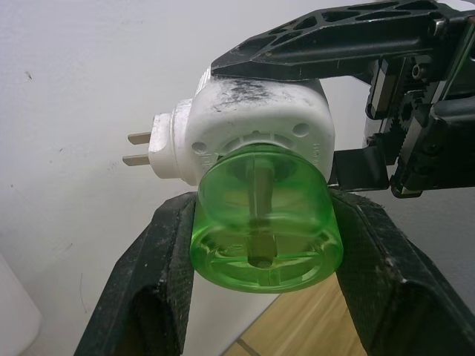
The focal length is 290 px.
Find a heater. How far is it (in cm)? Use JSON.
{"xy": [255, 118], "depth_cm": 8.6}
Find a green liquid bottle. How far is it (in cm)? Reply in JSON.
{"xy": [263, 216], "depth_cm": 7.5}
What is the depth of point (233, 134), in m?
0.089
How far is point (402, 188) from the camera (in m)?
0.124
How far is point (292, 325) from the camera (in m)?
0.385
